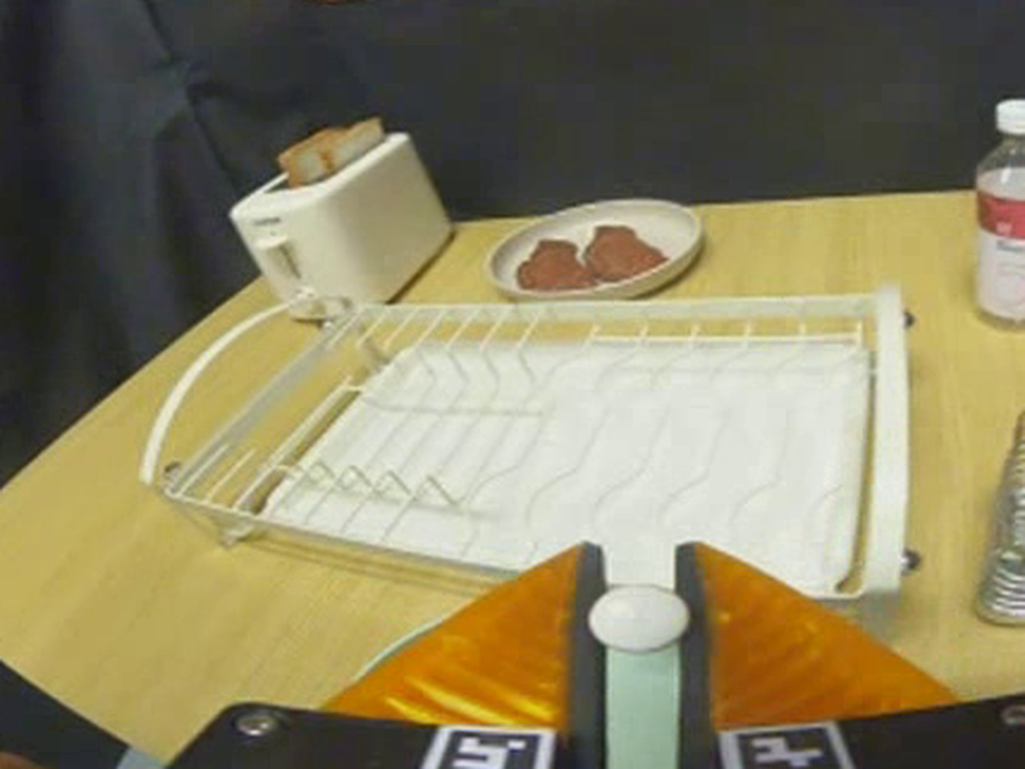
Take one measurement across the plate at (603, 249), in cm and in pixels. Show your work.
True size ≈ 19.6 cm
Edges: (490, 259), (701, 242)
Size in the image = sqrt((701 - 490)^2 + (259 - 242)^2) = 212 px
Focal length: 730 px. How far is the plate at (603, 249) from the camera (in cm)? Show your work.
Depth = focal length * true size / size in the image = 730 * 19.6 / 212 = 67.5 cm
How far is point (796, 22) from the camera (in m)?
0.63
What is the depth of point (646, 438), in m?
0.44
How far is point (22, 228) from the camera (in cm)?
75.2
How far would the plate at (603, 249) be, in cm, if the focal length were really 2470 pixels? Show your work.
Depth = focal length * true size / size in the image = 2470 * 19.6 / 212 = 228.4 cm
